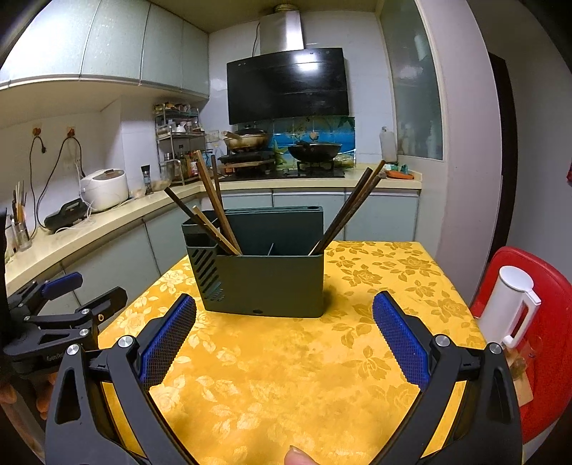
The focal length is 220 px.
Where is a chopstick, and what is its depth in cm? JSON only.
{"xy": [223, 220], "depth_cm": 32.3}
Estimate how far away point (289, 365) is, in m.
0.255
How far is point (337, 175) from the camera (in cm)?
108.5
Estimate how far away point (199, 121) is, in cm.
157.2
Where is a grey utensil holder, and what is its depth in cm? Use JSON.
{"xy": [275, 280], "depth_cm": 31.8}
